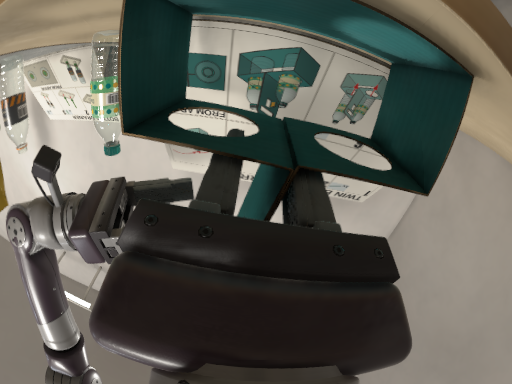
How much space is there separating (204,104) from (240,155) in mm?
101

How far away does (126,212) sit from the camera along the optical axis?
23.2 centimetres

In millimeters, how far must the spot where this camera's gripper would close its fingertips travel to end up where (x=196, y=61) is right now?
143

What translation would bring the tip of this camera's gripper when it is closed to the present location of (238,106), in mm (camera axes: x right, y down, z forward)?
(-29, -79, 105)

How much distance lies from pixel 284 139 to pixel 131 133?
0.319ft

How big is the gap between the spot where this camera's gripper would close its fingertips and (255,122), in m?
0.028

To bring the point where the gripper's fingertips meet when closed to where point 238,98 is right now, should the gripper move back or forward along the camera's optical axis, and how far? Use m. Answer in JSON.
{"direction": "forward", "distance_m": 0.093}

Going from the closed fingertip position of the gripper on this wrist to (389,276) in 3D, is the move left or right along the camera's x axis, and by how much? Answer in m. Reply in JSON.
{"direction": "right", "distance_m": 0.040}

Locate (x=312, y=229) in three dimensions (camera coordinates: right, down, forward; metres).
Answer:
(0.019, 0.013, 0.071)

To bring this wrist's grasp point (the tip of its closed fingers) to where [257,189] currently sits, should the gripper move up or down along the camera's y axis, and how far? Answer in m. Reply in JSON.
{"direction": "down", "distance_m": 0.026}

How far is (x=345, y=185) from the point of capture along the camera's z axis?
0.393 m

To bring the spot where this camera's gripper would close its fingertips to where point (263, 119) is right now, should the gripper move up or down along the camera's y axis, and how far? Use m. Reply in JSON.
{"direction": "up", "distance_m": 0.033}

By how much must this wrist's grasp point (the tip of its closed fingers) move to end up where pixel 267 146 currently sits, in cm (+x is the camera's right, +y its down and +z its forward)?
(0.0, 0.2, -2.7)

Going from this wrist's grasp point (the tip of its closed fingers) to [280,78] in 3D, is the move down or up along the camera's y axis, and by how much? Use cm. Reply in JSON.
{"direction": "up", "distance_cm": 9.5}

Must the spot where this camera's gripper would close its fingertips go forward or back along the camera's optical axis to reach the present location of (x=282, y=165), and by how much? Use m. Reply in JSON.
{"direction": "back", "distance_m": 0.043}

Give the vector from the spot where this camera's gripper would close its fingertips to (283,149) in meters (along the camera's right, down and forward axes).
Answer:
(0.010, 0.003, -0.024)

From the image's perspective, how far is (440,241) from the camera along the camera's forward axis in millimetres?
594

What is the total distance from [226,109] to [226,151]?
0.089 meters

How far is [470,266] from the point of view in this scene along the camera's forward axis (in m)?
0.423

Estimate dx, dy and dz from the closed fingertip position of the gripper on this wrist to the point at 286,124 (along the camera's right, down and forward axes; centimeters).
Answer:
(1.9, -2.7, 1.9)
